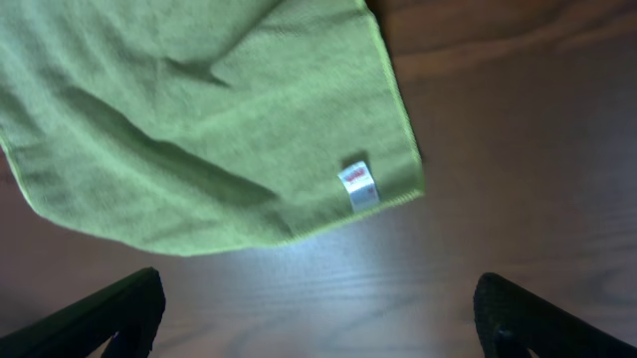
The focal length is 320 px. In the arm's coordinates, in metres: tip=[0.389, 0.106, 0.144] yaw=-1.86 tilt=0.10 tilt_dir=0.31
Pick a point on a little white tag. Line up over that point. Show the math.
Little white tag: at (356, 179)
Where the gripper would land: (328, 154)
Offset right in the image ≈ 0.022 m
Offset up in the image ≈ -0.017 m
Image right, in the arm's axes = (cos(yaw), sin(yaw)) = (cos(-1.86), sin(-1.86)) = (-0.285, -0.958)
Image up, in the arm's axes = (-sin(yaw), cos(yaw)) = (0.958, -0.285)
Move = offset right · image right + offset up · image up = 0.022 · (-0.285, -0.958) + (-0.017) · (0.958, -0.285) = (-0.023, -0.016) m
Target = tip + move = (0.389, 0.106) + (-0.023, -0.016) = (0.366, 0.090) m
Distance to move = √((-0.023)² + (-0.016)²) = 0.028 m
Lined up already (within 0.02 m)? 0.028 ≥ 0.02, so no
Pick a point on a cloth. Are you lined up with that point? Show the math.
Cloth: at (193, 108)
Where the gripper would land: (328, 154)
Offset right in the image ≈ -0.098 m
Offset up in the image ≈ 0.034 m
Image right, in the arm's axes = (cos(yaw), sin(yaw)) = (cos(-1.86), sin(-1.86)) = (-0.285, -0.958)
Image up, in the arm's axes = (-sin(yaw), cos(yaw)) = (0.958, -0.285)
Move = offset right · image right + offset up · image up = -0.098 · (-0.285, -0.958) + 0.034 · (0.958, -0.285) = (0.061, 0.084) m
Target = tip + move = (0.389, 0.106) + (0.061, 0.084) = (0.450, 0.190) m
Distance to move = √(0.061² + 0.084²) = 0.104 m
Lined up (within 0.02 m)? 0.104 ≥ 0.02, so no
